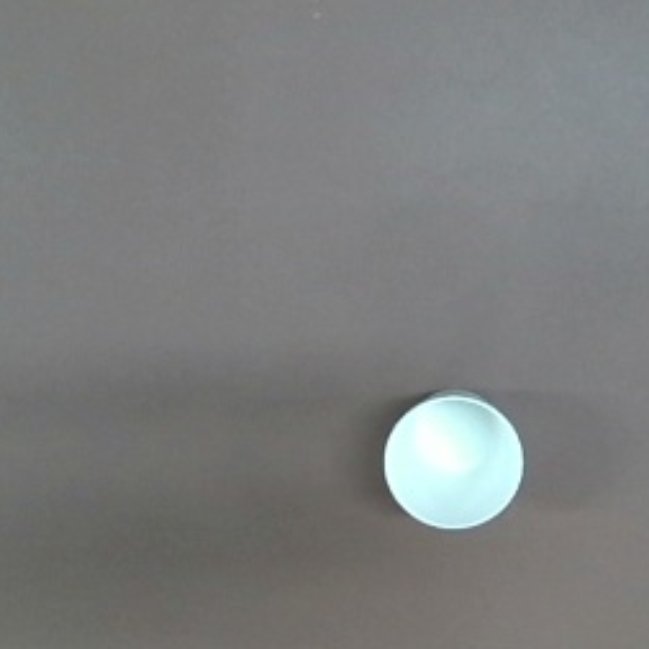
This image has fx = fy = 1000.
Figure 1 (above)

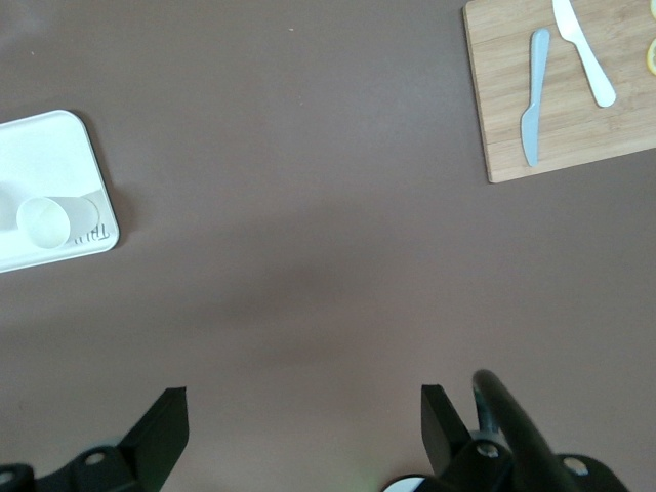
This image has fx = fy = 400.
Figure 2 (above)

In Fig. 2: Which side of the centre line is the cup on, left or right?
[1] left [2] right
[1]
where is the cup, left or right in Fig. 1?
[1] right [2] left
[1]
